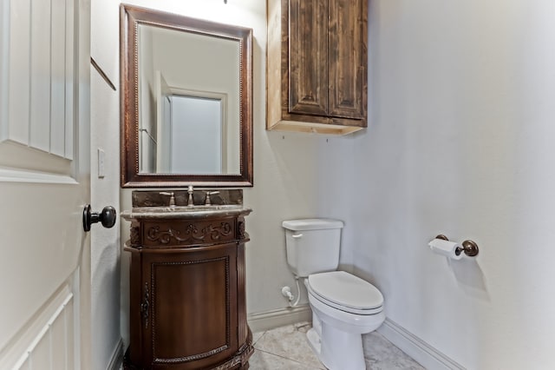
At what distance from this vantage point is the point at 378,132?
191 centimetres

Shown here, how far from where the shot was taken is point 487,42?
49.3 inches

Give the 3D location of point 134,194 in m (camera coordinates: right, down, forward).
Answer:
(-0.88, 0.06, 1.66)

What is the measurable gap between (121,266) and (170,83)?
119cm

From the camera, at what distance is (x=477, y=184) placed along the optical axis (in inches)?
50.7

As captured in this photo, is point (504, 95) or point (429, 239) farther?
point (429, 239)

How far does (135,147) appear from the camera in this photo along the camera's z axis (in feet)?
5.47

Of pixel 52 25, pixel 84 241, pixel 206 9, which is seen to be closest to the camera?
pixel 52 25

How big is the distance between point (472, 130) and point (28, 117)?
1608 millimetres

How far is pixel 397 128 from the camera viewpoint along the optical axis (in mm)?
1749

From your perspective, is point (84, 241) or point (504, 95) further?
point (504, 95)

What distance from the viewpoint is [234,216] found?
142 cm

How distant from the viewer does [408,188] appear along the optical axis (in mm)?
1672

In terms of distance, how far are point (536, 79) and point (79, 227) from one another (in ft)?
5.37

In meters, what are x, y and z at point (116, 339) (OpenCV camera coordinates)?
(-0.89, 0.85, 1.50)

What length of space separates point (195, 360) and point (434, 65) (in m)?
1.97

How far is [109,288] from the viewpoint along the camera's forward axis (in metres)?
1.41

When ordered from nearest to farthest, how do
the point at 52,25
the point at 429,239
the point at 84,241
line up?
the point at 52,25
the point at 84,241
the point at 429,239

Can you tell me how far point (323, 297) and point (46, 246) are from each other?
131 centimetres

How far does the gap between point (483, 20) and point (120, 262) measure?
91.0 inches

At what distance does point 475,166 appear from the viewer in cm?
130

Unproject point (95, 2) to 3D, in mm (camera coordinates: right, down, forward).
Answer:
(-819, -823, 1221)

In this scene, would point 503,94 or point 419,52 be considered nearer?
point 503,94
